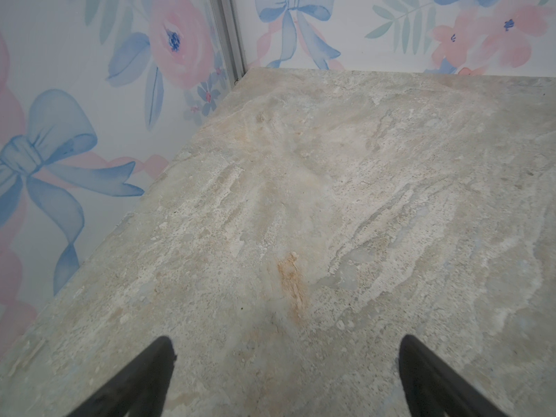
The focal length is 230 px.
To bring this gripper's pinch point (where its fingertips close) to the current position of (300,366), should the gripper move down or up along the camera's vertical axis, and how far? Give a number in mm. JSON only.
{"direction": "down", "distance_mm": 51}

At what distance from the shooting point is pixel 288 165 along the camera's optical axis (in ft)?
0.953

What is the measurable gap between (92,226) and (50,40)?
18.2 cm

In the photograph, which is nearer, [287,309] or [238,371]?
[238,371]

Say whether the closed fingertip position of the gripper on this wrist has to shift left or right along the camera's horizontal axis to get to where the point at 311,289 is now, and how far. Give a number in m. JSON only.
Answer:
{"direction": "right", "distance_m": 0.025}

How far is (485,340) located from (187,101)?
1.552 ft

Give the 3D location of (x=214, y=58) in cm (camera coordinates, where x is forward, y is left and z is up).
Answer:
(45.6, 12.0, 26.9)

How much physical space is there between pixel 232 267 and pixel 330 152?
0.584 feet

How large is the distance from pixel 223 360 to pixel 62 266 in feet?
0.753

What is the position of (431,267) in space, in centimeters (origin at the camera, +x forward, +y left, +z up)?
(18.9, -12.9, -4.7)

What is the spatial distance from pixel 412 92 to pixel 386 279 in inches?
12.06

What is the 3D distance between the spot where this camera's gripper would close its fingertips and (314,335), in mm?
89

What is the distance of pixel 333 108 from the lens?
358 millimetres

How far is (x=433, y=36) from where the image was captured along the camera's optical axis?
37.0 cm

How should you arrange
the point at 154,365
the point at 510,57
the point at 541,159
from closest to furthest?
the point at 154,365
the point at 541,159
the point at 510,57

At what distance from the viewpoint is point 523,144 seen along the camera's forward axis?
0.859 feet

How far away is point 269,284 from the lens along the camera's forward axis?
20.0 centimetres

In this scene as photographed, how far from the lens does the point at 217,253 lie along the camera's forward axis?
226mm

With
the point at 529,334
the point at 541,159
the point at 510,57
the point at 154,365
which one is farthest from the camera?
the point at 510,57

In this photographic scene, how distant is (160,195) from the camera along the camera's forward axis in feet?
0.938

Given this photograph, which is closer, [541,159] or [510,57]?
[541,159]

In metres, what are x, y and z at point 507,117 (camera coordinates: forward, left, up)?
(0.294, -0.302, 0.111)

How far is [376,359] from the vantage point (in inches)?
6.15

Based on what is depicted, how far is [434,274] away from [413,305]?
0.033m

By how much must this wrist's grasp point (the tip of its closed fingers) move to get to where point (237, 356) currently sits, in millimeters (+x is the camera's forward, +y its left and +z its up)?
(76, 32, -49)

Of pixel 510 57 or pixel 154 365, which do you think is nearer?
pixel 154 365

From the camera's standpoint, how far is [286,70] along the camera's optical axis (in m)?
0.458
